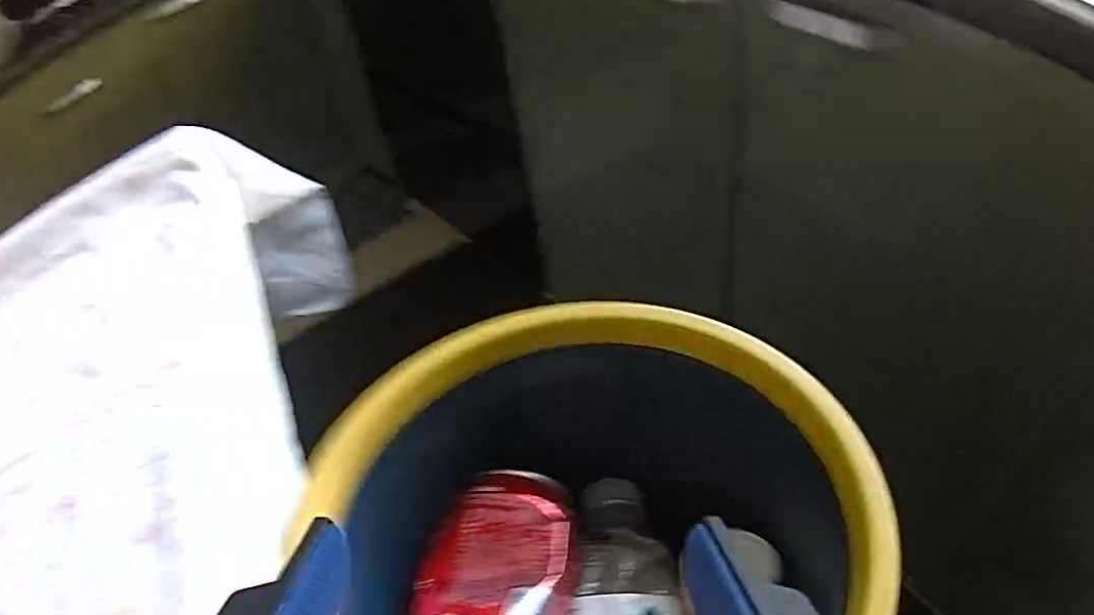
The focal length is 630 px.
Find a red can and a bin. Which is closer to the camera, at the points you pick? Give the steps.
Red can: pixel (490, 601), depth ≈ 26.7 cm
Bin: pixel (575, 393), depth ≈ 30.7 cm
Depths: 26.7 < 30.7
Closer: red can
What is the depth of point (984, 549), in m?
0.530
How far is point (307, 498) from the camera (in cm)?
24.6
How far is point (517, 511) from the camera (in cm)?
29.8
